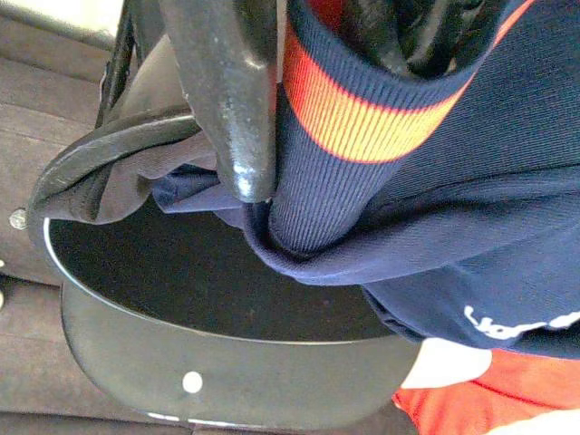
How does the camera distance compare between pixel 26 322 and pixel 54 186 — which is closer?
pixel 54 186

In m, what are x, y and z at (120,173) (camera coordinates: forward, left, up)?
(0.126, 0.060, 0.017)

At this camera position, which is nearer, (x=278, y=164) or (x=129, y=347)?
(x=278, y=164)

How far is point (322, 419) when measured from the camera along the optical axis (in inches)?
16.43

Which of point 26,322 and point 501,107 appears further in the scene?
point 26,322

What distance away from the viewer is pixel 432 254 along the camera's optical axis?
0.304ft

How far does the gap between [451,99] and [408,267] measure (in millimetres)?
48

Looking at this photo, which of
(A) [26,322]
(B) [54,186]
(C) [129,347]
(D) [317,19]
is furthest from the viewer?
(A) [26,322]

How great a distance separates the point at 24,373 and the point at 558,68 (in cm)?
105.1

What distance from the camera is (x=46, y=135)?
21.22 inches

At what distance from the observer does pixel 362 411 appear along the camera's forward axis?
1.402 feet

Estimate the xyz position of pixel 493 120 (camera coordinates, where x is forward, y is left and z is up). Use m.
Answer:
(0.085, -0.048, 0.024)

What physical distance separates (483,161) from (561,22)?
3.2 centimetres

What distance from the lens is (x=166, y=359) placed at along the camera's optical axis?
38.2cm

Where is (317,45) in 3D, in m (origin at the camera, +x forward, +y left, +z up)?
(0.054, -0.004, 0.026)

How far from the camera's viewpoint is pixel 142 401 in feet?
1.256

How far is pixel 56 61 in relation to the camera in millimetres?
647

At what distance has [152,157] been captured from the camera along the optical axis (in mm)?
113

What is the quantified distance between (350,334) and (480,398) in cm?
69.0

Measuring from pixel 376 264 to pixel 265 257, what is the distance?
2.9cm

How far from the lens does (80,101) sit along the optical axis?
0.596 m

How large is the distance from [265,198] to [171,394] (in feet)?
1.240

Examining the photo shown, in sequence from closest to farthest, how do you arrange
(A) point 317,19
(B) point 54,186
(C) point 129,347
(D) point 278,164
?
(A) point 317,19
(D) point 278,164
(B) point 54,186
(C) point 129,347
